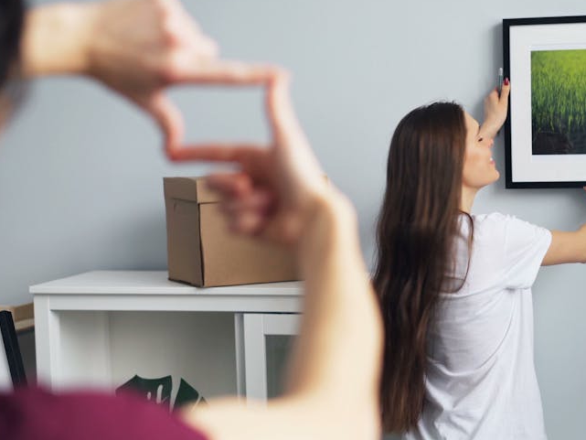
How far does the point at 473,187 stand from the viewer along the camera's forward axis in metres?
2.24

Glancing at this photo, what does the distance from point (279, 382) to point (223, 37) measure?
0.99 metres

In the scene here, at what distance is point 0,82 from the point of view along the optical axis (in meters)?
0.57

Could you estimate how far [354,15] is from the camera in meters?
2.59

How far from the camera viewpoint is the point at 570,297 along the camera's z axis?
2.48 meters

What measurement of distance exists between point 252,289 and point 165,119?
1.66 m

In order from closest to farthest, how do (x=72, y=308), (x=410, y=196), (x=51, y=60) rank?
(x=51, y=60) < (x=410, y=196) < (x=72, y=308)

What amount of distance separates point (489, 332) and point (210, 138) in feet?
3.58

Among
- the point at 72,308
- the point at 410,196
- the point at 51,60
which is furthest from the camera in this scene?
the point at 72,308

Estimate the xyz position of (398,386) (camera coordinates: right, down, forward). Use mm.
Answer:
(229, 364, 2049)

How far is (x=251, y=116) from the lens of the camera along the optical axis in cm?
269

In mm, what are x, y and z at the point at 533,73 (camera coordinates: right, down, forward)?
(632, -386, 2448)

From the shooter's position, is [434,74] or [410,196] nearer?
[410,196]

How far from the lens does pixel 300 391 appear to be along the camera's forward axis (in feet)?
1.99

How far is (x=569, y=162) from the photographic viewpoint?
2443 millimetres

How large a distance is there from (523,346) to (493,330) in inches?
6.4

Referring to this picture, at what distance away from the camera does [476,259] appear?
2.04 metres

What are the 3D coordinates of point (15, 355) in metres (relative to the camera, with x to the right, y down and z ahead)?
(-0.55, 0.27, 1.93)

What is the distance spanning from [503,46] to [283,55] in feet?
2.00

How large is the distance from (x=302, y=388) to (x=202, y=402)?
6.42 feet

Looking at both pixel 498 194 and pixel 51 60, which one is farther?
pixel 498 194

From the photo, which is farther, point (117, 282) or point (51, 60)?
point (117, 282)

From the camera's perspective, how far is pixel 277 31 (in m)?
2.66
